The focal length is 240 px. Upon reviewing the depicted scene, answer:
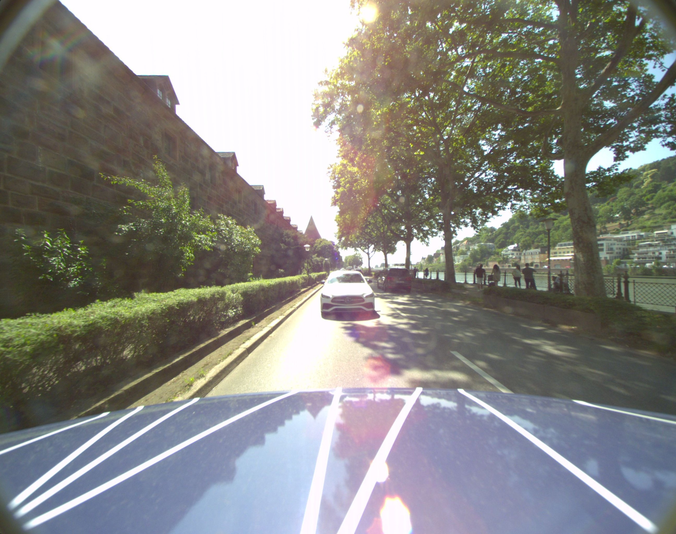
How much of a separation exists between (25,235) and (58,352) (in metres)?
6.90

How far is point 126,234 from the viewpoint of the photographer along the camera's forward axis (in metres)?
6.84

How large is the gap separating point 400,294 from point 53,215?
14.9 meters

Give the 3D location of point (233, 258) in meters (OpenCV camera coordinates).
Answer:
(-6.00, -0.66, 13.38)

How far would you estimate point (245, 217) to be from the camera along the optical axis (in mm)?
20326

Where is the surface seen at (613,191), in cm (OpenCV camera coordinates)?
(1533, -437, 1329)

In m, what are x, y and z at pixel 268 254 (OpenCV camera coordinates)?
(-8.02, -1.74, 26.96)

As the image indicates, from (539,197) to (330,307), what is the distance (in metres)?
17.1

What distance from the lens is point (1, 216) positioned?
5.55 m

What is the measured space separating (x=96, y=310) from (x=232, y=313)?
318cm

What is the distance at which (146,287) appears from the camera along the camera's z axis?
9.71 metres

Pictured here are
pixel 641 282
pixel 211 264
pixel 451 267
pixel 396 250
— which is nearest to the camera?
pixel 641 282

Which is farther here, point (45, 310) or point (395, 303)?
point (395, 303)

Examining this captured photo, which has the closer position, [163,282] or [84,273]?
[84,273]

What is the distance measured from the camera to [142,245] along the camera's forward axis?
6900 mm

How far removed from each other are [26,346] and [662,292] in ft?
45.8

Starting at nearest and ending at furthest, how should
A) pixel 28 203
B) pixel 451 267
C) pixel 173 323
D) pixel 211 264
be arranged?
pixel 173 323 < pixel 28 203 < pixel 211 264 < pixel 451 267

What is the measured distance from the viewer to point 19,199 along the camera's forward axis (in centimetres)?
591

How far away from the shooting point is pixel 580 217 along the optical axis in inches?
306

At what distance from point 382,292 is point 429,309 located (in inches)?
257

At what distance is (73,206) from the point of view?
6304 mm

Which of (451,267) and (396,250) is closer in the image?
(451,267)

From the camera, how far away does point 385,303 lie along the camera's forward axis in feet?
36.2
